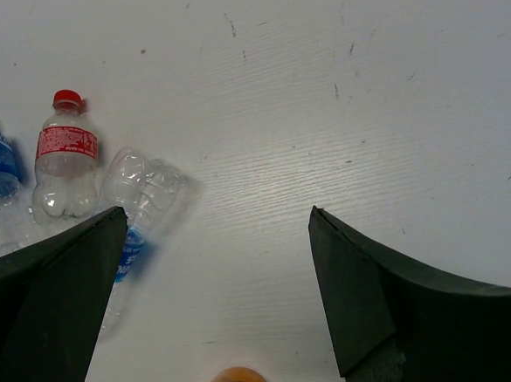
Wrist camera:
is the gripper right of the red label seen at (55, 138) yes
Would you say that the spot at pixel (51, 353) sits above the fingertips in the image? no
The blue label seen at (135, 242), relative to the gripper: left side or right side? left
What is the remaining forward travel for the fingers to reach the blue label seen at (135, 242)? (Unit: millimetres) about 76 millimetres
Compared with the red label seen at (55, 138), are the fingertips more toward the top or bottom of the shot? bottom
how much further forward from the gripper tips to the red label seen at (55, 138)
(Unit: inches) about 6.8 inches
